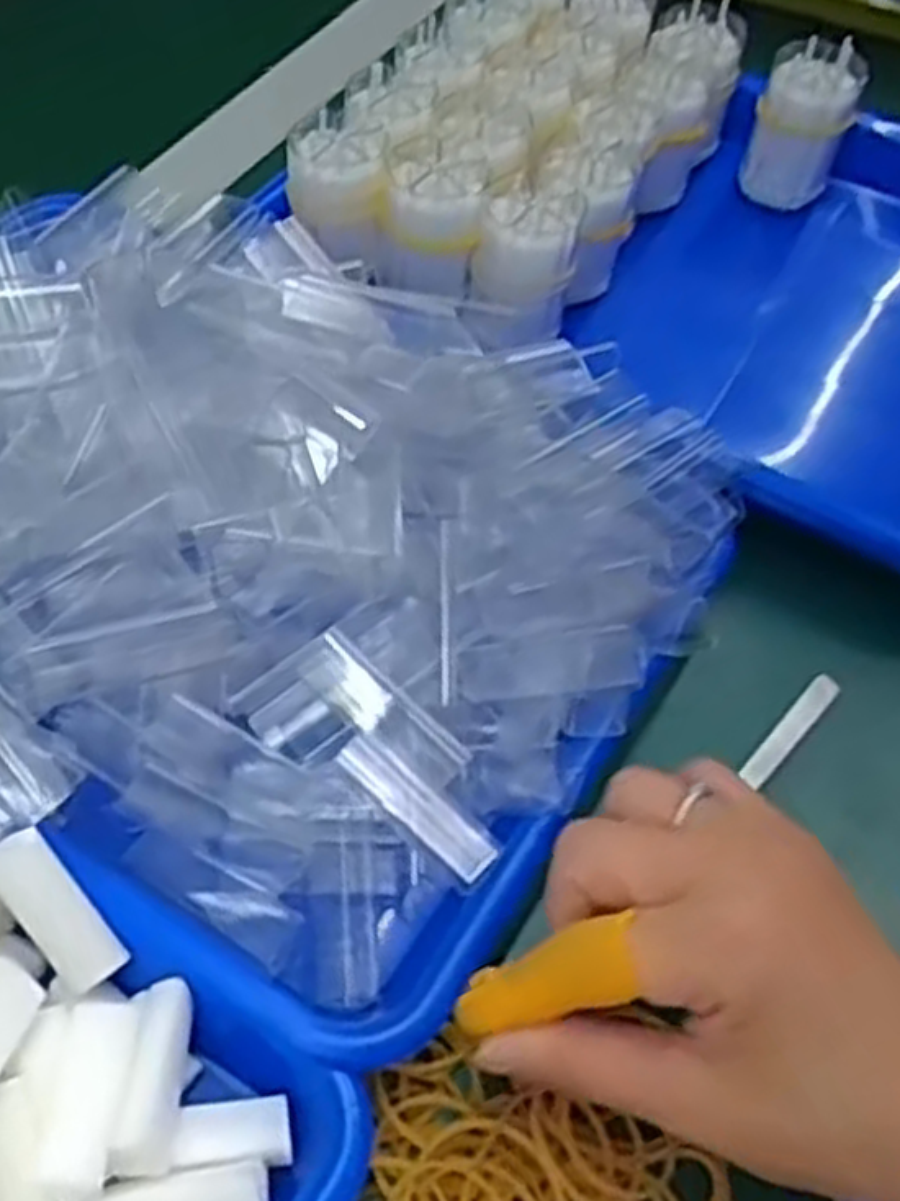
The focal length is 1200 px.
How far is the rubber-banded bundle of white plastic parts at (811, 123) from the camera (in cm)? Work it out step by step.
Opposite edges: (845, 36), (773, 210)
Actual span ≈ 8.5 cm
Span in the image = √((845 − 773)² + (210 − 36)²) = 188 px
Distance from the camera = focal length × actual span / span in the image = 1200 × 8.5 / 188 = 54.3 cm
